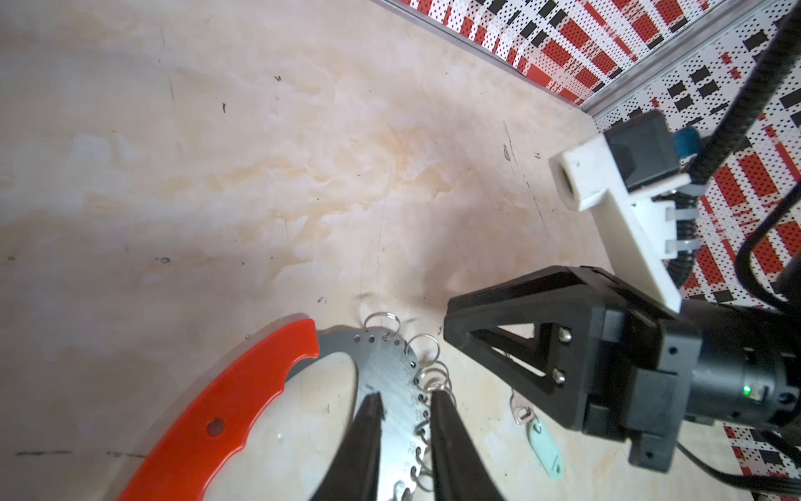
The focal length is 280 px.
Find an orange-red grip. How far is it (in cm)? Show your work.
Position in the image: (207, 435)
Edge pixels: (199, 395), (247, 435)
Size in pixels = sqrt((247 - 199)^2 + (435 - 395)^2) = 62 px
Physical size ≈ 2.7 cm
Depth = focal length * physical size / size in pixels = 280 * 2.7 / 62 = 12.2 cm
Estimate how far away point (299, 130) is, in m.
0.200
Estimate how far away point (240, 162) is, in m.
0.170
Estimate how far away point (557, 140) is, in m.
0.457
